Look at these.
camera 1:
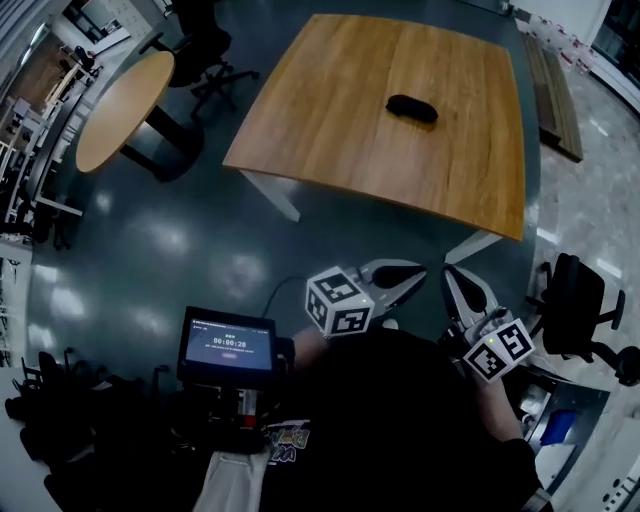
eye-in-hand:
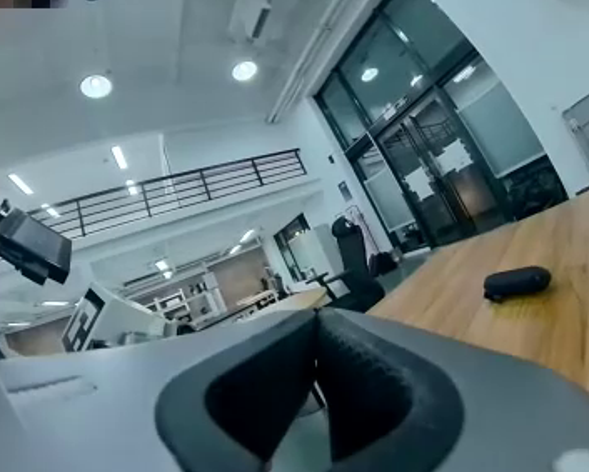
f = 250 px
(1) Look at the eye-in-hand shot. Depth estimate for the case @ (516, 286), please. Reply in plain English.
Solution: Relative to the camera, the case @ (516, 286) sits at a depth of 0.39m.
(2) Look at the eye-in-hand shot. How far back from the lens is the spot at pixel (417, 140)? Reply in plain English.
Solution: The spot at pixel (417, 140) is at a depth of 3.65m.
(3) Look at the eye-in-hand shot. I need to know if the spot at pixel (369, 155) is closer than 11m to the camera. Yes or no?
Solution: yes
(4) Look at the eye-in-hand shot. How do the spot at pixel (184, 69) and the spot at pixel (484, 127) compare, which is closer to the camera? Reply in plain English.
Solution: Looking at the spot at pixel (184, 69) and the spot at pixel (484, 127), what sits nearer the lens is the spot at pixel (484, 127).
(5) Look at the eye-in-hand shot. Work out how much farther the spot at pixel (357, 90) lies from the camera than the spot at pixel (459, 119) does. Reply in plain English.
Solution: The camera's distance to the spot at pixel (357, 90) is greater than its distance to the spot at pixel (459, 119) by 1.44m.
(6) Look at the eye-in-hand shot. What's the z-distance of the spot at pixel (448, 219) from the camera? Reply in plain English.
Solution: The photo places the spot at pixel (448, 219) at a depth of 3.75m.
